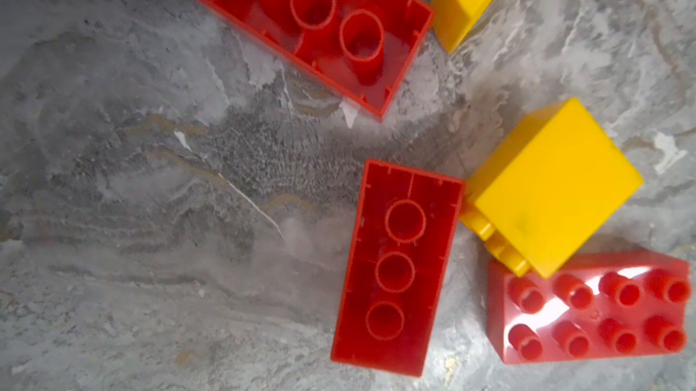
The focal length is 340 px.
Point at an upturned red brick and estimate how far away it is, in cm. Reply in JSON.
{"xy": [398, 266], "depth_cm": 11.6}
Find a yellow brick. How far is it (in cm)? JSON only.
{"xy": [551, 187], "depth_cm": 9.8}
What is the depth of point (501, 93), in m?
0.123
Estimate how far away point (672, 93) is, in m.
0.124
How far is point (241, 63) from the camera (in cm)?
12.0
